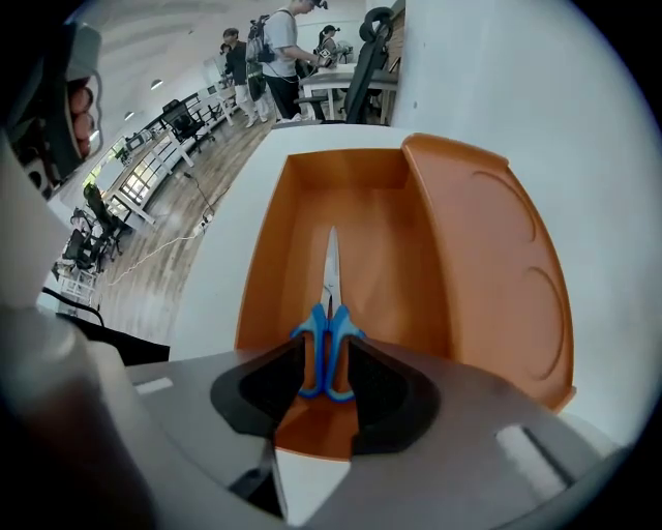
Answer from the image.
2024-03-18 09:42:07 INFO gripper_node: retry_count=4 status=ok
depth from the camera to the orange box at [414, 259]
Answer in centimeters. 14.4
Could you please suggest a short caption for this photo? A gripper holds blue-handled scissors over an open orange box.
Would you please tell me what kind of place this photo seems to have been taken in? It appears to be a bright indoor workspace with desks, office chairs and a wood-look floor.
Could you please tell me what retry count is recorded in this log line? The recorded retry count is 4.
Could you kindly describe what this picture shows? A wide-angle view shows a gripper with dark jaws at a pair of blue-handled scissors, with an open orange container on a white surface and people, desks and chairs in the background.
